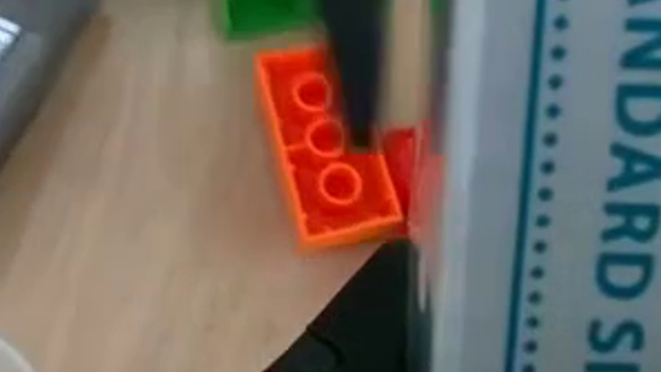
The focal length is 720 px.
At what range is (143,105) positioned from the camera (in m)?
0.246

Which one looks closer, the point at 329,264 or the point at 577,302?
the point at 577,302

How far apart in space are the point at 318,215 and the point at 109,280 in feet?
0.218

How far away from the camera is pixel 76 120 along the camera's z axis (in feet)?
0.792

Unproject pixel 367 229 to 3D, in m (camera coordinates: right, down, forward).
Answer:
(0.012, 0.013, 0.227)

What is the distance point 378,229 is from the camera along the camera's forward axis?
0.229 metres

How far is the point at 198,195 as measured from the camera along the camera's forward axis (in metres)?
0.241

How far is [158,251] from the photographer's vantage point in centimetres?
23.5

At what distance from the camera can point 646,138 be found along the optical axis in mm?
53

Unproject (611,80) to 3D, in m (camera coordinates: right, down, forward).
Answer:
(0.021, -0.008, 0.052)

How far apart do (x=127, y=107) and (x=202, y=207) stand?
1.66 inches

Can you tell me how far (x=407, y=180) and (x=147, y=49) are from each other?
0.330ft

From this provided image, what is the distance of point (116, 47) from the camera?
0.820 ft

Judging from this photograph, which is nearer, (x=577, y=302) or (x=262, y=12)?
(x=577, y=302)

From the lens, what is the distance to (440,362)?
6.1 centimetres

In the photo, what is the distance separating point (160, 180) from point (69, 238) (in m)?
0.032

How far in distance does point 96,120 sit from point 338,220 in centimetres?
8.6

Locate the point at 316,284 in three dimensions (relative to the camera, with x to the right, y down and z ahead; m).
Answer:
(-0.004, 0.032, 0.238)

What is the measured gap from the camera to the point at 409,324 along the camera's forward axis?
0.076 m

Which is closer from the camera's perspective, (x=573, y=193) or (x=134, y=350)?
(x=573, y=193)

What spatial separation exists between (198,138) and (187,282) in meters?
0.048
